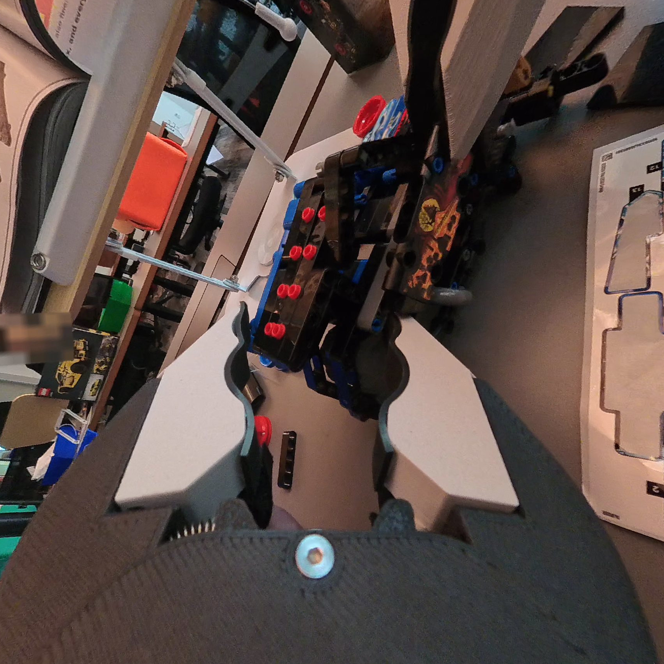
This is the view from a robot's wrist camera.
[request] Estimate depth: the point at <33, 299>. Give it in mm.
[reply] Depth: 223 mm.
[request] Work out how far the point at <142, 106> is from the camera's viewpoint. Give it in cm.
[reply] It's 21.0 cm away.
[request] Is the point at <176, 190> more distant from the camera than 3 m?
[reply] No.
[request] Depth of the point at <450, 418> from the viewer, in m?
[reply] 0.079 m or so.
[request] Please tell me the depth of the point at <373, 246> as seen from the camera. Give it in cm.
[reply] Somewhere near 12.3 cm.
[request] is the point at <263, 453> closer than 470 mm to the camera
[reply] Yes.
